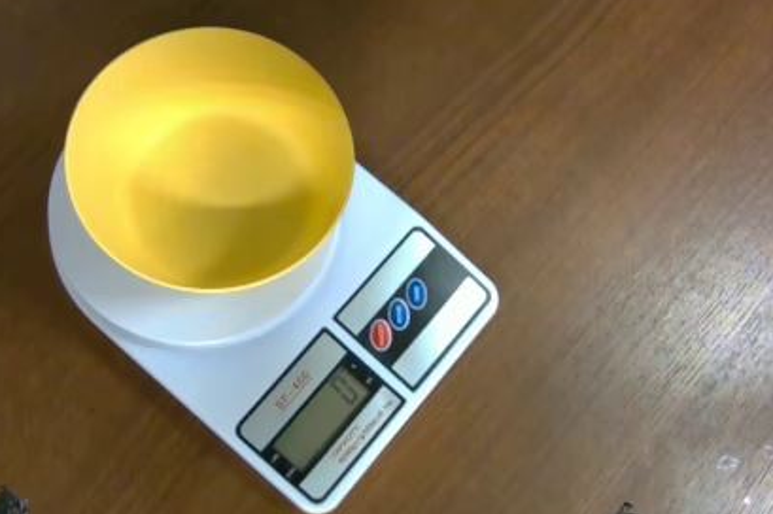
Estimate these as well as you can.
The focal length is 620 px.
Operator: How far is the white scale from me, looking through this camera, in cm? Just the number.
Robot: 30
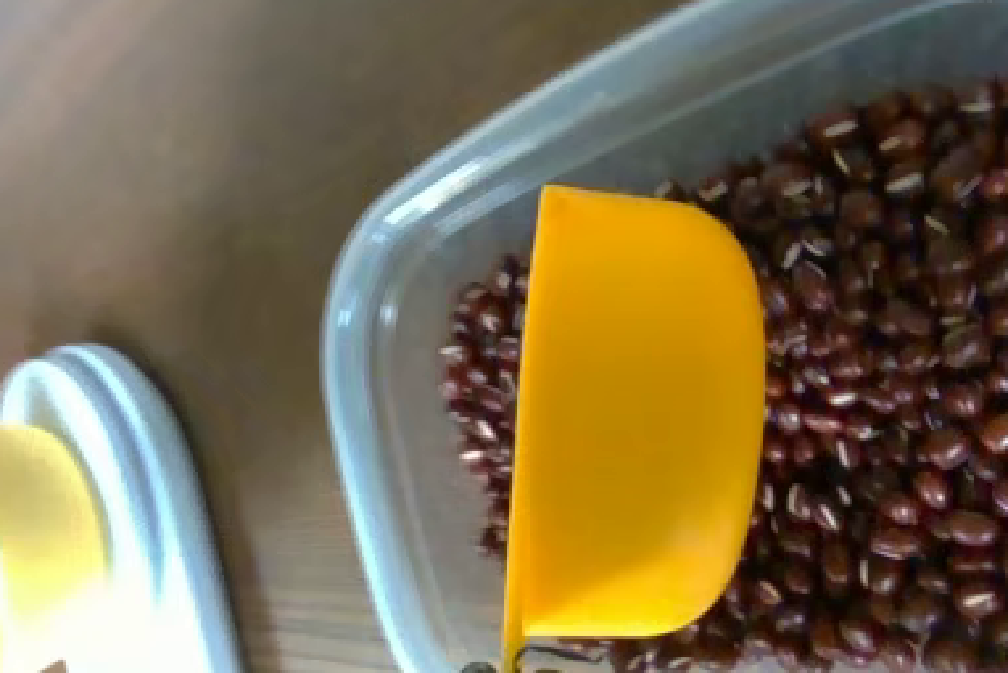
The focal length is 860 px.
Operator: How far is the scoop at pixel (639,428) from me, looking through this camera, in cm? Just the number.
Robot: 10
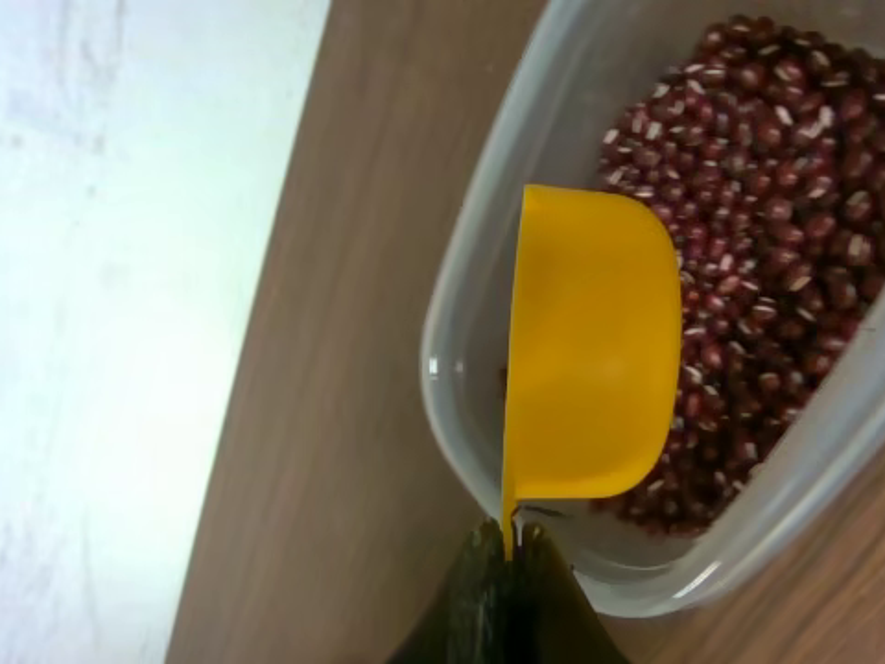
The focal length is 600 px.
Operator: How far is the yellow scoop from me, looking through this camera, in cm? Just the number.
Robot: 10
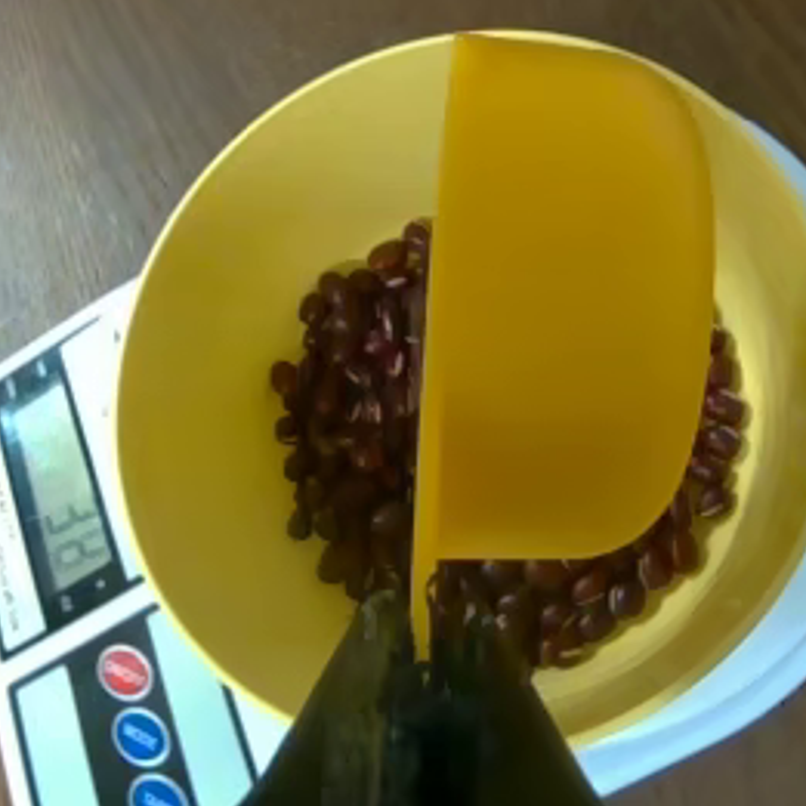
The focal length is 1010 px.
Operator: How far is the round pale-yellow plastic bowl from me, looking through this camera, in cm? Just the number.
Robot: 20
